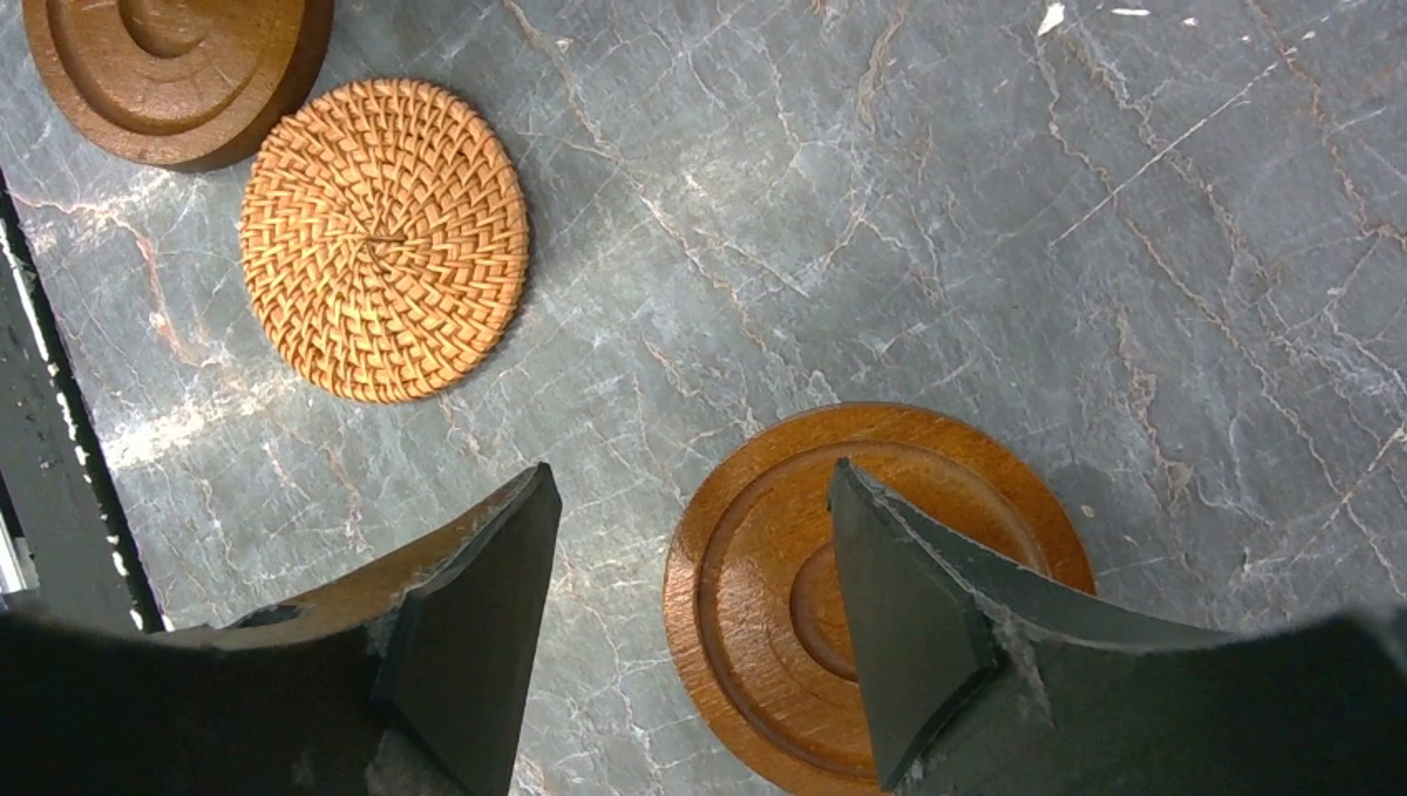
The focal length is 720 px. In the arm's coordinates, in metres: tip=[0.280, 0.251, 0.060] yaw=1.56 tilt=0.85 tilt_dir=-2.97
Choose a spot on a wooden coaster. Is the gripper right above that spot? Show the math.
Wooden coaster: pixel (173, 67)
Going straight down, the gripper lands at: (726, 455)
Offset right in the picture ~ -0.179 m
Offset up in the picture ~ 0.118 m
Picture right, in the arm's axes = (cos(yaw), sin(yaw)) = (cos(1.56), sin(1.56)) = (0.011, 1.000)
Picture up, in the arm's axes = (-sin(yaw), cos(yaw)) = (-1.000, 0.011)
Move = offset right * picture right + offset up * picture up = -0.179 * (0.011, 1.000) + 0.118 * (-1.000, 0.011) = (-0.120, -0.178) m
New position = tip + move = (0.280, 0.251) + (-0.120, -0.178) = (0.160, 0.073) m
Length of the move = sqrt((-0.120)**2 + (-0.178)**2) = 0.215 m
Lined up (within 0.02 m)? 0.215 >= 0.02, so no
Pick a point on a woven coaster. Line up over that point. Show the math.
Woven coaster: pixel (385, 241)
Going straight down, the gripper lands at: (726, 455)
Offset right in the picture ~ -0.105 m
Offset up in the picture ~ 0.061 m
Picture right, in the arm's axes = (cos(yaw), sin(yaw)) = (cos(1.56), sin(1.56)) = (0.011, 1.000)
Picture up, in the arm's axes = (-sin(yaw), cos(yaw)) = (-1.000, 0.011)
Move = offset right * picture right + offset up * picture up = -0.105 * (0.011, 1.000) + 0.061 * (-1.000, 0.011) = (-0.062, -0.104) m
New position = tip + move = (0.280, 0.251) + (-0.062, -0.104) = (0.218, 0.147) m
Length of the move = sqrt((-0.062)**2 + (-0.104)**2) = 0.121 m
Lined up to begin with (within 0.02 m)? 0.121 >= 0.02, so no
